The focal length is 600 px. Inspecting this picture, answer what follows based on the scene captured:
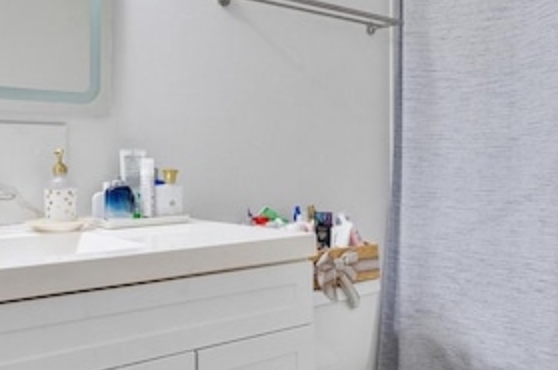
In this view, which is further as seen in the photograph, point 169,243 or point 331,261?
point 331,261

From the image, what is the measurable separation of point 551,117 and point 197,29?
1174 millimetres

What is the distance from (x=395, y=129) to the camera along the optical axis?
8.11ft

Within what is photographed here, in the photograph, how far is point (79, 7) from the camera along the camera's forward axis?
1.54 meters

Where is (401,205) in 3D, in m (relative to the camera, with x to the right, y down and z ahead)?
(0.47, 0.08, 2.43)

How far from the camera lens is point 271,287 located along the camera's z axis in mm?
1296

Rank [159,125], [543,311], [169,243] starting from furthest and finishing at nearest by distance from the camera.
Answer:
1. [543,311]
2. [159,125]
3. [169,243]

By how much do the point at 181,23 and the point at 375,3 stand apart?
94 centimetres

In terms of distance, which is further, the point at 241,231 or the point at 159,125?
the point at 159,125

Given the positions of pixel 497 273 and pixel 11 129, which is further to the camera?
pixel 497 273

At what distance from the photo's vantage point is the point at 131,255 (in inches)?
40.9

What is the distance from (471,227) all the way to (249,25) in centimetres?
106

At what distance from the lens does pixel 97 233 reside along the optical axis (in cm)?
146

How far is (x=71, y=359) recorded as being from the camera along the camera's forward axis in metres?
0.99

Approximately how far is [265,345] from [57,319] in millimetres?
467

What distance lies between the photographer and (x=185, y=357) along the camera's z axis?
44.9 inches

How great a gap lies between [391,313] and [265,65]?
113 centimetres

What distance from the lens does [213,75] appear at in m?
1.86

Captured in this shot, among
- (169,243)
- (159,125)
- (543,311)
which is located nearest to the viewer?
(169,243)

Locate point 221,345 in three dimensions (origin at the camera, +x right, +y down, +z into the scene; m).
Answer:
(-0.12, 0.32, 1.20)

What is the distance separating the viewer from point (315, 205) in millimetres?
2184

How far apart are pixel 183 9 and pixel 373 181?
105 centimetres

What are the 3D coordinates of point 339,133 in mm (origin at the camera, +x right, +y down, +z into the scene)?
(218, -198, 2274)
